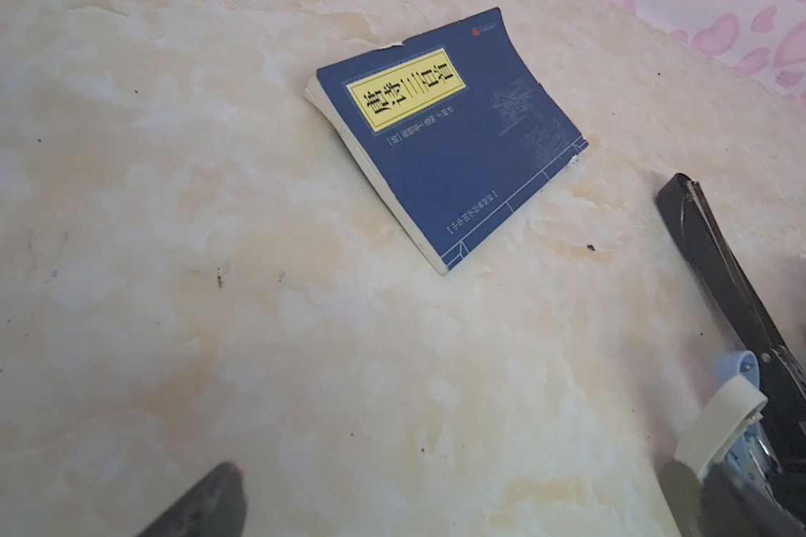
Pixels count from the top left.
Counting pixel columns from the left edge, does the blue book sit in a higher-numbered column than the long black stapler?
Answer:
no
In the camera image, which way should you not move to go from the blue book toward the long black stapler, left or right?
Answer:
left
